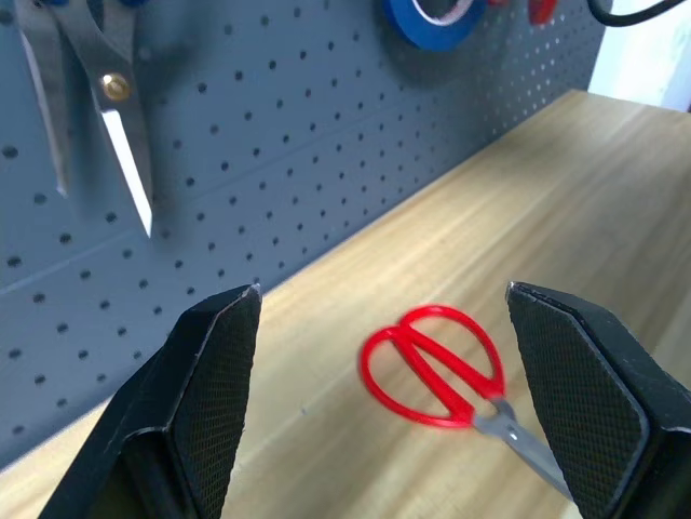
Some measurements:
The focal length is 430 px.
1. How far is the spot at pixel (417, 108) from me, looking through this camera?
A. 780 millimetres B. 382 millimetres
B.
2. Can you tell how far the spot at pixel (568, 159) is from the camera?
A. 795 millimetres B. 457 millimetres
B.
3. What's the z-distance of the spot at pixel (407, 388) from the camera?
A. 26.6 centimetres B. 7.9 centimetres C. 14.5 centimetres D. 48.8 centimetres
A.
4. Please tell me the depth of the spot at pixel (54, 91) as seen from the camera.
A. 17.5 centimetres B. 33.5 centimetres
A.
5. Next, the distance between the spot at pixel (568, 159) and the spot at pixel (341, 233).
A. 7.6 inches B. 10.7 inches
B.
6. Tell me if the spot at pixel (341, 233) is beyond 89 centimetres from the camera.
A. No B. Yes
A.
